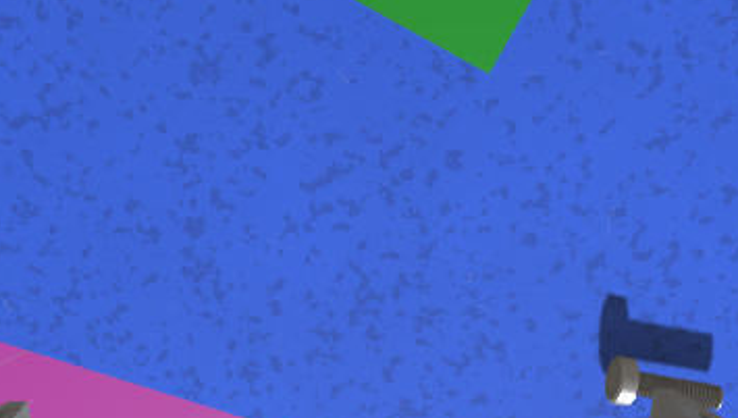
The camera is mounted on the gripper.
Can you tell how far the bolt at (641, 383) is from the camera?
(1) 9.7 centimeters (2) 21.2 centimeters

2

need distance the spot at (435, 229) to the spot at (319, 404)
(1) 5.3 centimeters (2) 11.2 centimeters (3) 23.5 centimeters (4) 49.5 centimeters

1

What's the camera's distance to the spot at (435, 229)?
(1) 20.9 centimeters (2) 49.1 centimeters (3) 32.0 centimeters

1

